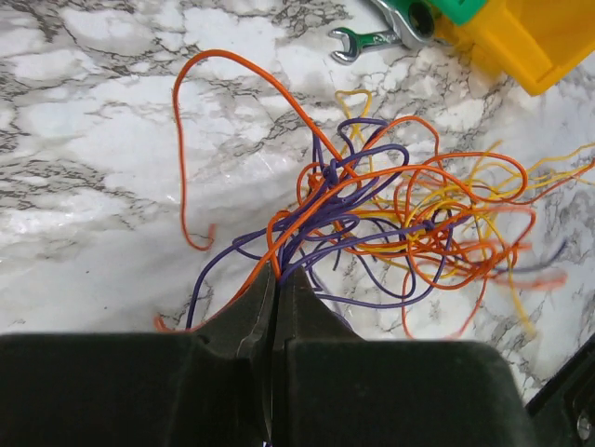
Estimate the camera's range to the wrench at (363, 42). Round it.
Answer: Looks like 26 centimeters.
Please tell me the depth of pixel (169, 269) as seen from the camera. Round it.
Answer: 19 centimeters from the camera.
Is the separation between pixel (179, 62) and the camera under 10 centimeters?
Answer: Nope
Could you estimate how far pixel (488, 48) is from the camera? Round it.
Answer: 30 centimeters.
